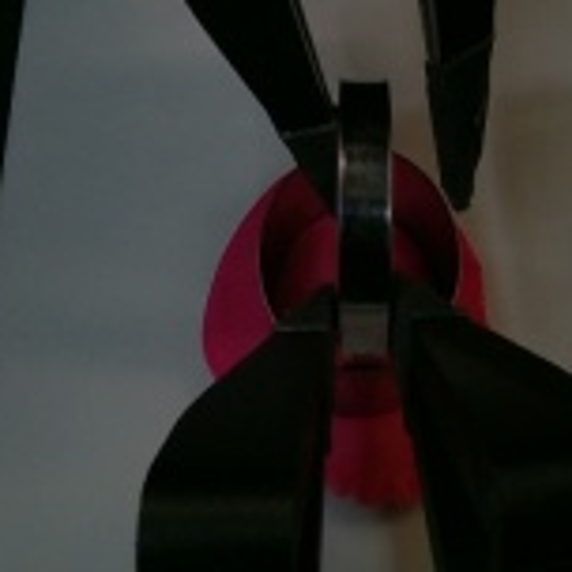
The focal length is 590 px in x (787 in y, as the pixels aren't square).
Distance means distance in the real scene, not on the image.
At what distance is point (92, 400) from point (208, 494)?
143 millimetres

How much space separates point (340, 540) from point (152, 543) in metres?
0.11

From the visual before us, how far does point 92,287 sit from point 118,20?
3.66 inches

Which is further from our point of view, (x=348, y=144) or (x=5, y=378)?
(x=5, y=378)

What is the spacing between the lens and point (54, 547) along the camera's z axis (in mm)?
195

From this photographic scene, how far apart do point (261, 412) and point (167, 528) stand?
2.0 cm

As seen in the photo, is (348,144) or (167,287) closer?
(348,144)

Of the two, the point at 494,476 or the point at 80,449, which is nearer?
the point at 494,476

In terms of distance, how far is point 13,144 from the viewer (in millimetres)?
246

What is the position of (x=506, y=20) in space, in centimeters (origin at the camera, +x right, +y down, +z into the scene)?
(8.5, -7.7, 21.4)

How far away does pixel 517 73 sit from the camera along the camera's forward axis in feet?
0.68

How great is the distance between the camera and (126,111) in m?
0.24

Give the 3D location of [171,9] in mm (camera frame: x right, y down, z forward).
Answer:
(-49, -89, 250)

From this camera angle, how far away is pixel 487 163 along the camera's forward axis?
200 mm

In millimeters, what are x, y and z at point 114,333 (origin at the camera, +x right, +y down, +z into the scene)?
(-59, 12, 212)

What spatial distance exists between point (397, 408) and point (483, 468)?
77 millimetres

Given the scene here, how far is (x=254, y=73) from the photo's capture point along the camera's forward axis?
133 millimetres

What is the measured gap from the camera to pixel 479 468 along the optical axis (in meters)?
0.08

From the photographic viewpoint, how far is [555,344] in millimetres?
178

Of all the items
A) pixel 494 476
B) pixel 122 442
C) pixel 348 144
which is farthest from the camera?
pixel 122 442

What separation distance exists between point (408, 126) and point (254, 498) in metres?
0.16

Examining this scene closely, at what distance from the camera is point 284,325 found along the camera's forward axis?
0.391ft

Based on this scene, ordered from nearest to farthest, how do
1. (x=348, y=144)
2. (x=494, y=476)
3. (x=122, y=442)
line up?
(x=494, y=476) → (x=348, y=144) → (x=122, y=442)
